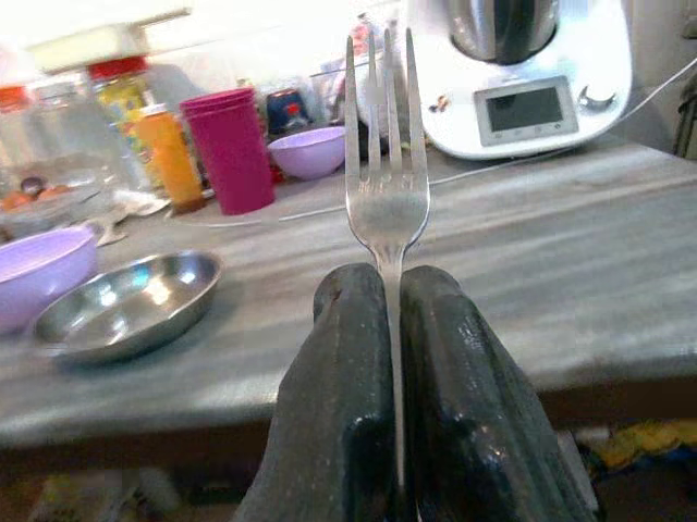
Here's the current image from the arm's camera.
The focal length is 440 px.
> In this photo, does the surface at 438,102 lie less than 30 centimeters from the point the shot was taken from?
no
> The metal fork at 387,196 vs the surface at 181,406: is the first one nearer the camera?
yes
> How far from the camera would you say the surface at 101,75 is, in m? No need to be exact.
roughly 0.79 meters
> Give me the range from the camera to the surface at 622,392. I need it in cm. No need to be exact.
roughly 25 centimeters
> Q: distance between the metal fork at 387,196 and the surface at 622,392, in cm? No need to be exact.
roughly 21 centimeters
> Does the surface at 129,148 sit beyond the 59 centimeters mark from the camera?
yes
